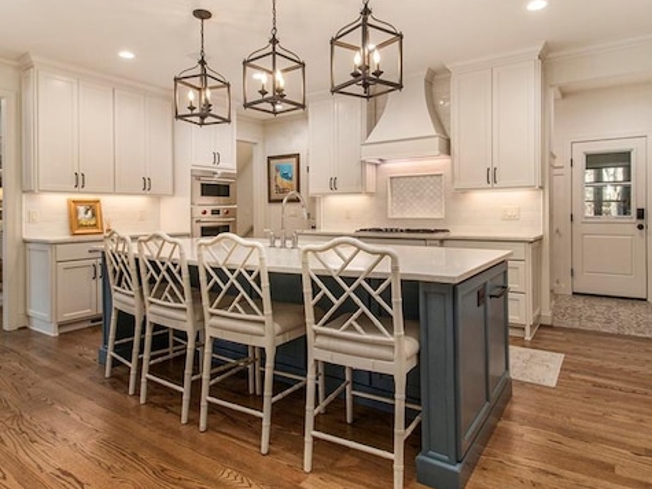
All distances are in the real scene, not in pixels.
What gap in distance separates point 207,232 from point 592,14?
15.0 feet

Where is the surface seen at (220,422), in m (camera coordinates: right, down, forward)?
(-0.57, 0.95, 2.42)

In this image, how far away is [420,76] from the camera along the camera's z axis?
4694mm

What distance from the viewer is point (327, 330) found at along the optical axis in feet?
6.38

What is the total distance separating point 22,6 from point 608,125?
6.16 meters

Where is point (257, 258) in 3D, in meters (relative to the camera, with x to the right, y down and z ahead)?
(-0.37, 0.08, 2.40)

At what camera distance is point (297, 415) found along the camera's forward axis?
2489 millimetres

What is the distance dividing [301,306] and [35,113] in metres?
3.49

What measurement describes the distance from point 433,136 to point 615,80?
5.61ft

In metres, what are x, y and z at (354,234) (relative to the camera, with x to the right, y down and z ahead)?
(0.32, -0.12, 4.97)

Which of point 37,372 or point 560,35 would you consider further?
point 560,35

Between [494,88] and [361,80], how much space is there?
102 inches

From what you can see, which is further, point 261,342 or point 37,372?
point 37,372

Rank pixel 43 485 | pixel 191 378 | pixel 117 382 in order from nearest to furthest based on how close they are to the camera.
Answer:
pixel 43 485 → pixel 191 378 → pixel 117 382

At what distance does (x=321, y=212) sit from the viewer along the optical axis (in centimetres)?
579

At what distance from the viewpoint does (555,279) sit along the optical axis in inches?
238

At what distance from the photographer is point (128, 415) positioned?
8.22 feet

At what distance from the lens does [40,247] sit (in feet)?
13.8

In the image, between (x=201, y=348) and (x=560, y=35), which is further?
(x=560, y=35)

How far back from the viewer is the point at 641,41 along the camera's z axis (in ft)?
12.6

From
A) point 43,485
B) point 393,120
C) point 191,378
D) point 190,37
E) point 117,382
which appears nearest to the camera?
point 43,485

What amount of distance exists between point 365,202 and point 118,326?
315 centimetres

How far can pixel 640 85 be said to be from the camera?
17.5ft
